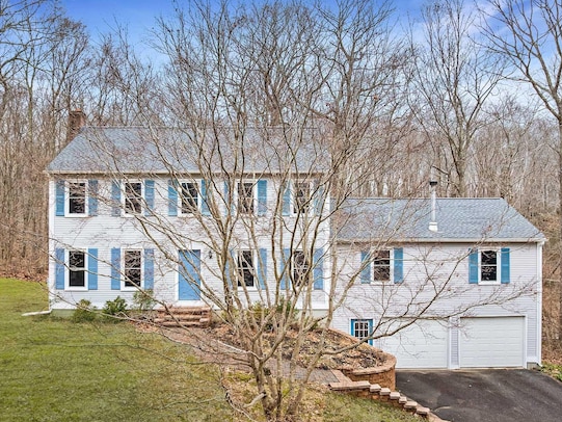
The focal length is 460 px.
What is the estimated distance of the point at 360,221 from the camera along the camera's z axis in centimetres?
919

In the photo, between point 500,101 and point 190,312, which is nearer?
point 190,312

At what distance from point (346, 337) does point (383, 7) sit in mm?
8072

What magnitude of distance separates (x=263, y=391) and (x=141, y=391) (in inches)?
123

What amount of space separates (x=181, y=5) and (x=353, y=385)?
283 inches

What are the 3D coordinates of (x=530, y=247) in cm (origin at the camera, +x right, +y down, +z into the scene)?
(786, 116, 1436)

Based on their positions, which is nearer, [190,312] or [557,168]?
[190,312]

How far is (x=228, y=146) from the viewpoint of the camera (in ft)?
24.7

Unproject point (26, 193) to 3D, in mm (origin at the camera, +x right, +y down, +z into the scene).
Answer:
(-13131, -883, 23614)

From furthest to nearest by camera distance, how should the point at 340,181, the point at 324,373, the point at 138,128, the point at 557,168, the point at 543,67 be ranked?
1. the point at 557,168
2. the point at 543,67
3. the point at 324,373
4. the point at 138,128
5. the point at 340,181

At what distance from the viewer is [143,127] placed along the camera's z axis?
294 inches

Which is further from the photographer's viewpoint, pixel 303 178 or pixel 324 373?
pixel 324 373

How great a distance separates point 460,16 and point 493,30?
452 cm

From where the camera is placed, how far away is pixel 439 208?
618 inches

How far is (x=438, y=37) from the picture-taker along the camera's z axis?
22460mm

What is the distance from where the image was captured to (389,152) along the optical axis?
6785 millimetres

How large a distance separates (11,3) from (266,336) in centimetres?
1985

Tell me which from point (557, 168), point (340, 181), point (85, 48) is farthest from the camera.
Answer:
point (557, 168)

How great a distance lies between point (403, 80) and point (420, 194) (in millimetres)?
3486

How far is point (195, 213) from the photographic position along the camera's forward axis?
647 cm

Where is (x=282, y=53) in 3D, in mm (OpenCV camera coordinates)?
(15, -2119, 6161)

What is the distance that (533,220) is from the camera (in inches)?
960

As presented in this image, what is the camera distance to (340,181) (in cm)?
670
